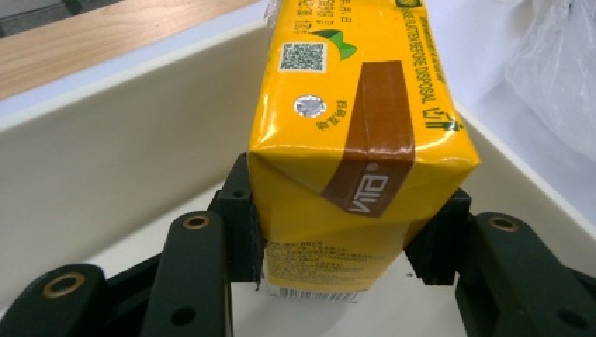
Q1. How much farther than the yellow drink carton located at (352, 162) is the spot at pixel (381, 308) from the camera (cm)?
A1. about 8.9 cm

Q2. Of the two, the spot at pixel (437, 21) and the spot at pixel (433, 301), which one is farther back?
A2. the spot at pixel (437, 21)

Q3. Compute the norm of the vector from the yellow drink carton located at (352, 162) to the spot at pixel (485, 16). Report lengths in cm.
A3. about 28.7 cm

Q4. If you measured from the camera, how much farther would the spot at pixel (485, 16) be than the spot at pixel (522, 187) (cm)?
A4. about 16.4 cm

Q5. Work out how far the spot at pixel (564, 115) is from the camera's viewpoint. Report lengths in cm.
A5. about 16.9 cm

